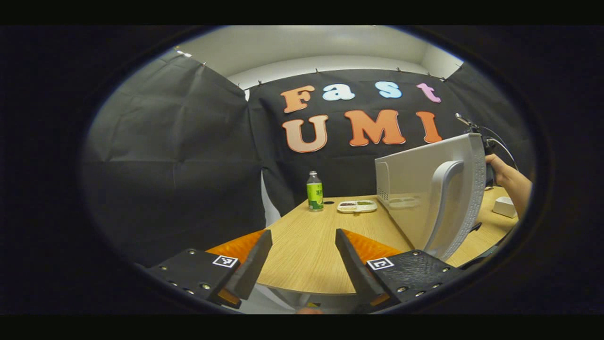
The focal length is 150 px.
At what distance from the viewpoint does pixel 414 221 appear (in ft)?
0.764

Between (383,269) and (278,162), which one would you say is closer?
(383,269)

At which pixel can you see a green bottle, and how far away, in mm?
[314, 191], 609 mm

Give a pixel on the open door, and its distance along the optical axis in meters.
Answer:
(415, 188), 0.240 meters

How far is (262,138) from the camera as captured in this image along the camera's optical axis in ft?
3.653

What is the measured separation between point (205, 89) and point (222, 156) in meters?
0.519

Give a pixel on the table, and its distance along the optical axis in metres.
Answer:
(306,246), 0.317 metres

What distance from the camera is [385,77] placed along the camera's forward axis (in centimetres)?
78.6

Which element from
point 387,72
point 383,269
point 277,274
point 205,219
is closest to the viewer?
point 383,269

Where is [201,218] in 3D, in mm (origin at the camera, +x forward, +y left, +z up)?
(567, 476, -246)

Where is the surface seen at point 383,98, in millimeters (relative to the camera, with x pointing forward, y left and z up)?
(803, -554, 573)

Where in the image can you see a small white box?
(504, 206)

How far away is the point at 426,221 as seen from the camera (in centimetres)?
17.9

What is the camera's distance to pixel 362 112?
0.861 metres

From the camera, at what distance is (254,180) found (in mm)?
1057

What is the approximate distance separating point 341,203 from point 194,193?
696mm

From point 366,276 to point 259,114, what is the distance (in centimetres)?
127.1

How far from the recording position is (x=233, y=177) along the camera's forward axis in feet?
2.806

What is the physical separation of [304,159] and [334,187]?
0.970 ft

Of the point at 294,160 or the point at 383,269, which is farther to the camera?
the point at 294,160

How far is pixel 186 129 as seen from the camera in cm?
54.5
